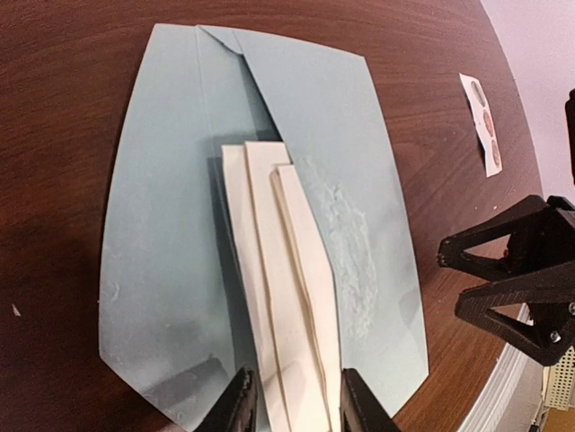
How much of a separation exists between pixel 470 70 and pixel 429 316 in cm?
28.6

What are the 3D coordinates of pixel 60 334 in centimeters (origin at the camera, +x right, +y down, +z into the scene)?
(-7.9, 3.7, 7.6)

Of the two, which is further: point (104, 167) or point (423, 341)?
point (423, 341)

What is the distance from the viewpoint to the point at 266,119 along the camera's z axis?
0.412 feet

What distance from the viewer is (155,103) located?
99mm

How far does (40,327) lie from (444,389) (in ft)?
0.889

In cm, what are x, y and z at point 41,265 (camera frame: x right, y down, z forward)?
(-8.4, 1.3, 7.5)

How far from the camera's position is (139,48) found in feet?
0.313

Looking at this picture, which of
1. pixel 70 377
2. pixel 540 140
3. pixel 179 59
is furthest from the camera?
pixel 540 140

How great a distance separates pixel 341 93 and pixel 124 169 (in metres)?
0.117

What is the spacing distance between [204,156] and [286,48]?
74 mm

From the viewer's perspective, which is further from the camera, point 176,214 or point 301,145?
point 301,145

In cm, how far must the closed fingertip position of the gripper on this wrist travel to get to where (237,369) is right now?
3.1

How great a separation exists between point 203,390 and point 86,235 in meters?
0.072

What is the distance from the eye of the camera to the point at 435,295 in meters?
0.197

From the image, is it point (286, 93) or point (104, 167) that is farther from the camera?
point (286, 93)

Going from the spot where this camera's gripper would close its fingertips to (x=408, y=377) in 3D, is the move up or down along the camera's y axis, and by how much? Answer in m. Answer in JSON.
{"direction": "down", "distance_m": 0.049}

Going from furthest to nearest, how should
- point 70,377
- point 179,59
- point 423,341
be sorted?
point 423,341, point 179,59, point 70,377

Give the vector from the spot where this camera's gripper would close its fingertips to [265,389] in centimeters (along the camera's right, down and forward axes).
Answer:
(-1.3, 1.1, 1.3)

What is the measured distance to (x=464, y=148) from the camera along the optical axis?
0.242 metres

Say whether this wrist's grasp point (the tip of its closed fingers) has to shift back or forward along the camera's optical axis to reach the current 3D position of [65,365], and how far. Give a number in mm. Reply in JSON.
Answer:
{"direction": "back", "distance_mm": 17}

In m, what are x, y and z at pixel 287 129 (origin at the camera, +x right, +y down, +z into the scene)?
(-0.003, -0.043, 0.130)

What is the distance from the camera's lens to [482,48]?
1.113 ft

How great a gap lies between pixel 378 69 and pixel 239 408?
198 mm

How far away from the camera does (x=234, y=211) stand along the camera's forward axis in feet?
0.346

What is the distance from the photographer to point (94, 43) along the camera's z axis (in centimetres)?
8.5

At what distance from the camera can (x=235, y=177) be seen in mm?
107
